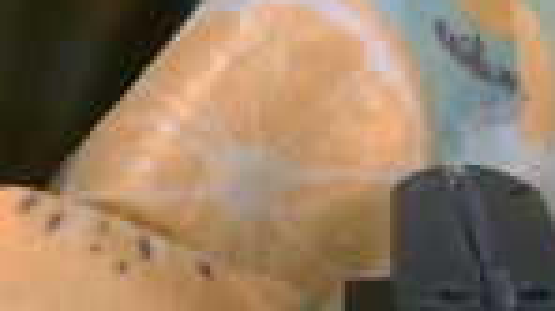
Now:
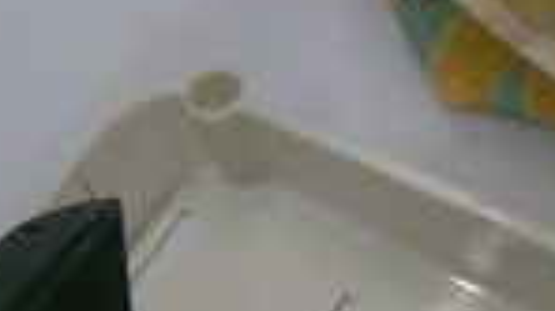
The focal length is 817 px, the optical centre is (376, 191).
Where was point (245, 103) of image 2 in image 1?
out of view
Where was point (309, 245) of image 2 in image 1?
out of view
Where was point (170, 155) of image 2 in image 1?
out of view
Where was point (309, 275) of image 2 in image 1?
out of view
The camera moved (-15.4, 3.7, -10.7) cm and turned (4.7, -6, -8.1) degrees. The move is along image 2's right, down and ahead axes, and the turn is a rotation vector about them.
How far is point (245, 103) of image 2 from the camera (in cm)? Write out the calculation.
Match in image 1: out of view, so can't triangulate
Depth ≈ 20.8 cm
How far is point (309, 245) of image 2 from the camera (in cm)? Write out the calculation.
Match in image 1: out of view, so can't triangulate
Depth ≈ 22.7 cm
